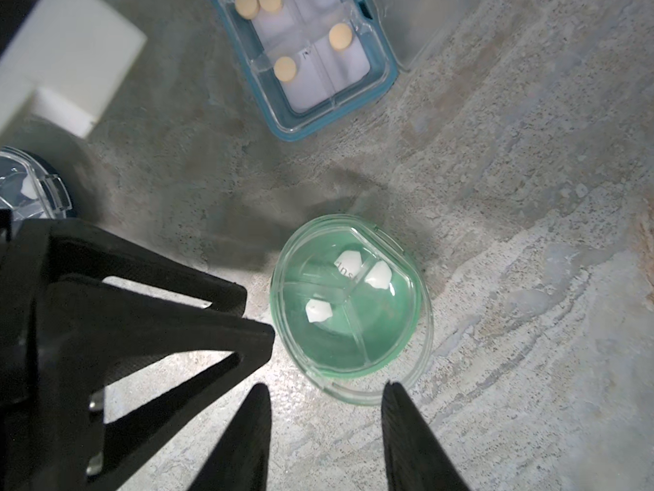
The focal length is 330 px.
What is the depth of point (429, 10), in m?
0.172
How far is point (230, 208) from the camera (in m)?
0.187
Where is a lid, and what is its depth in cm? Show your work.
Pixel: (351, 305)
Endpoints: (284, 343), (419, 272)
Size in the image = √((419 − 284)² + (343 − 272)²) = 153 px
Real size ≈ 8.0 cm
Distance = focal length × real size ÷ size in the image = 330 × 8.0 ÷ 153 = 17.3 cm
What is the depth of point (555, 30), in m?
0.169
